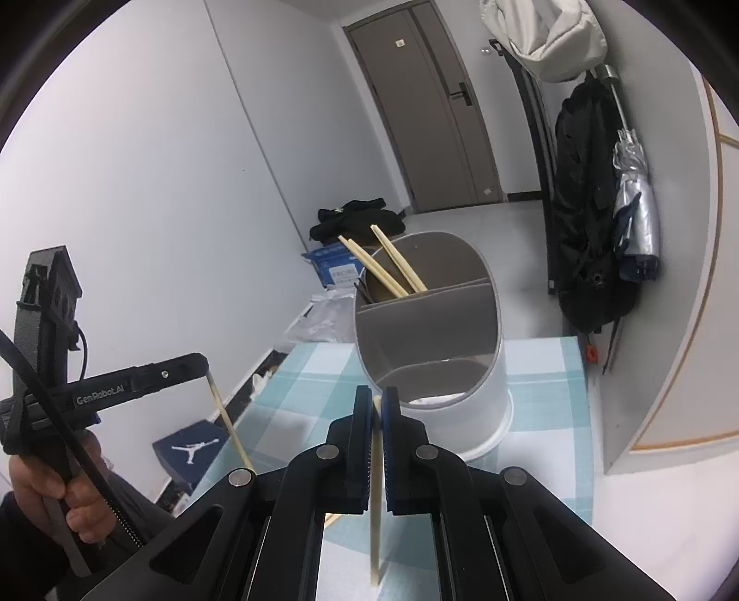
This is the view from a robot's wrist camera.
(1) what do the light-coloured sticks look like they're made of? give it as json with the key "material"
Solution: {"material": "wood or bamboo"}
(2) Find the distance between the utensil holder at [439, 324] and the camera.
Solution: The distance between the lens and the utensil holder at [439, 324] is 8.8 inches.
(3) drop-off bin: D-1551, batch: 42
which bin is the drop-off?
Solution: D-1551
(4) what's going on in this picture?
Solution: someone is using hand-held grippers to handle thin sticks like chopsticks at a table with a checkered cloth, where a white and grey holder already has a couple of sticks in it.
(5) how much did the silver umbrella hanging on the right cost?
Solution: can't tell from the photo
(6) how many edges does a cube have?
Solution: 12 edges
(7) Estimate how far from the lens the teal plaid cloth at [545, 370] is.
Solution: The teal plaid cloth at [545, 370] has a depth from the camera of 11.0 inches.
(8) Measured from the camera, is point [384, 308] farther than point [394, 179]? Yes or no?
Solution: no
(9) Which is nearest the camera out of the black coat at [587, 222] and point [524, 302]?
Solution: Of the black coat at [587, 222] and point [524, 302], the camera is closer to the black coat at [587, 222].
